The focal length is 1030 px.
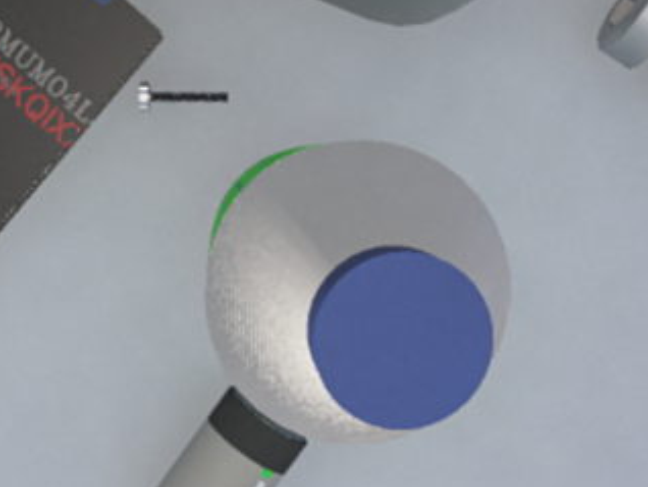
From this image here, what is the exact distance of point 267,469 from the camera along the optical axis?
332mm

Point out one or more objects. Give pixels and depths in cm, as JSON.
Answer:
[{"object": "bolt", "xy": [176, 96], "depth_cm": 34.4}, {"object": "bottle", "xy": [373, 306], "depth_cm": 16.9}]

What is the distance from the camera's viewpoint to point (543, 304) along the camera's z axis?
1.209ft

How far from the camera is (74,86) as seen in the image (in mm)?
330

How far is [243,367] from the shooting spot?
0.714 ft

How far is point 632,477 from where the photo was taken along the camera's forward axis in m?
0.38

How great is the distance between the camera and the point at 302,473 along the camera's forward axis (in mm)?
365

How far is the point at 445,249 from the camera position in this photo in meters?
0.20

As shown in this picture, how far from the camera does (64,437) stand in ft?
1.17
